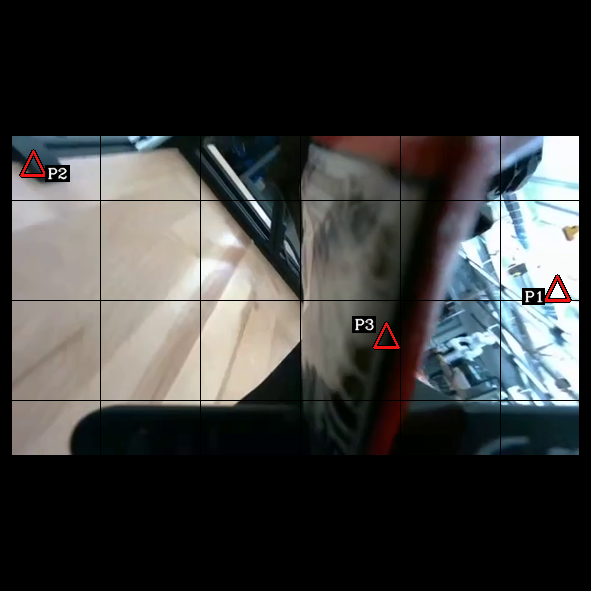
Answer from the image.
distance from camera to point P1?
Roughly 11 feet from the viewpoint.
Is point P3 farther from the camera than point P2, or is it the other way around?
Point P2 is further.
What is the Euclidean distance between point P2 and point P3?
Looks like 1 foot.
